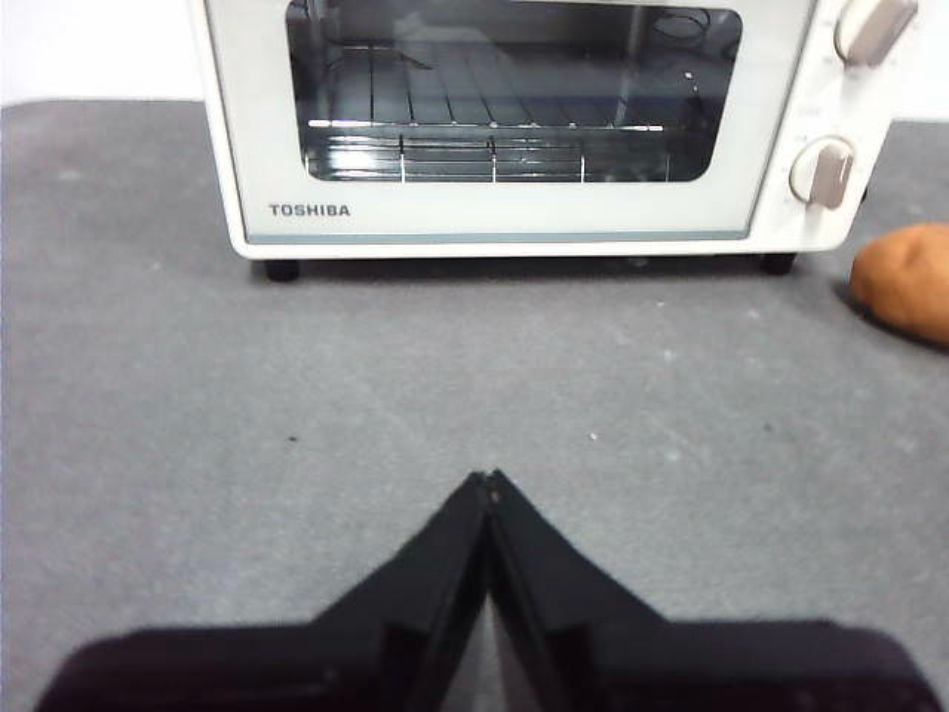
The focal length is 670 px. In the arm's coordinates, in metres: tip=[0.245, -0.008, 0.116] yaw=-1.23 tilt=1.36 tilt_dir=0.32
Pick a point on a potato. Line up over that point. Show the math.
Potato: pixel (908, 282)
Going straight down, the gripper lands: below the picture
Error right in the picture ≈ 0.236 m
Error up in the picture ≈ 0.245 m
Picture right, in the arm's axes = (cos(yaw), sin(yaw)) = (cos(-1.23), sin(-1.23)) = (0.334, -0.942)
Picture up, in the arm's axes = (-sin(yaw), cos(yaw)) = (0.942, 0.334)
Move = error right × picture right + error up × picture up = 0.236 × (0.334, -0.942) + 0.245 × (0.942, 0.334) = (0.310, -0.140) m
New position = tip + move = (0.245, -0.008) + (0.310, -0.140) = (0.555, -0.148) m
Distance to move = √(0.310² + (-0.140)²) = 0.340 m
Lined up before the move (within 0.02 m)? 0.340 ≥ 0.02, so no
